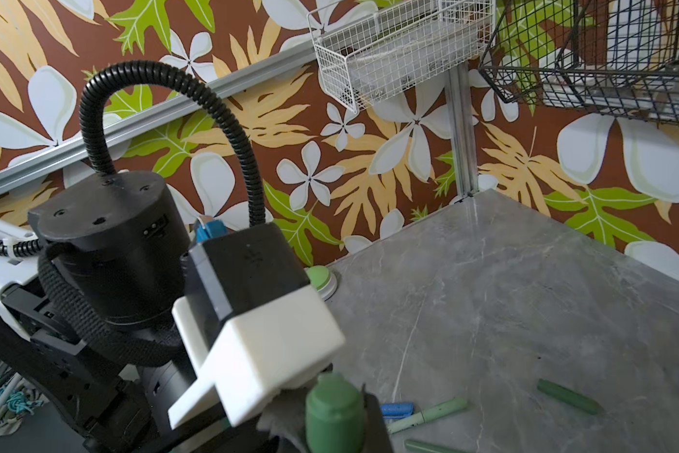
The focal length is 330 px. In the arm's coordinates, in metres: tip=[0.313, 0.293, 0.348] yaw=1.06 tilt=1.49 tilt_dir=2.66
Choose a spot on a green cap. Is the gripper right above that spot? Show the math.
Green cap: pixel (336, 422)
Going straight down, the gripper lands at: (320, 419)
Offset right in the image ≈ 0.011 m
Offset up in the image ≈ -0.013 m
Image right, in the arm's axes = (cos(yaw), sin(yaw)) = (cos(1.06), sin(1.06)) = (0.489, 0.872)
Image up, in the arm's axes = (-sin(yaw), cos(yaw)) = (-0.872, 0.489)
Move = offset right · image right + offset up · image up = 0.011 · (0.489, 0.872) + (-0.013) · (-0.872, 0.489) = (0.017, 0.003) m
New position = tip + move = (0.313, 0.293) + (0.017, 0.003) = (0.330, 0.296) m
Length of the move = √(0.017² + 0.003²) = 0.017 m
Lined up (within 0.02 m)? 0.017 < 0.02, so yes
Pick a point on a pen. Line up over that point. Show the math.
Pen: pixel (436, 450)
Going straight down, the gripper lands at: (320, 419)
Offset right in the image ≈ 0.031 m
Offset up in the image ≈ 0.148 m, after correcting for the viewing angle (in raw pixels, the point is below the landing spot)
Image right, in the arm's axes = (cos(yaw), sin(yaw)) = (cos(1.06), sin(1.06)) = (0.489, 0.872)
Image up, in the arm's axes = (-sin(yaw), cos(yaw)) = (-0.872, 0.489)
Move = offset right · image right + offset up · image up = 0.031 · (0.489, 0.872) + 0.148 · (-0.872, 0.489) = (-0.114, 0.099) m
New position = tip + move = (0.313, 0.293) + (-0.114, 0.099) = (0.199, 0.392) m
Length of the move = √((-0.114)² + 0.099²) = 0.151 m
Lined up before moving (within 0.02 m)? 0.151 ≥ 0.02, so no
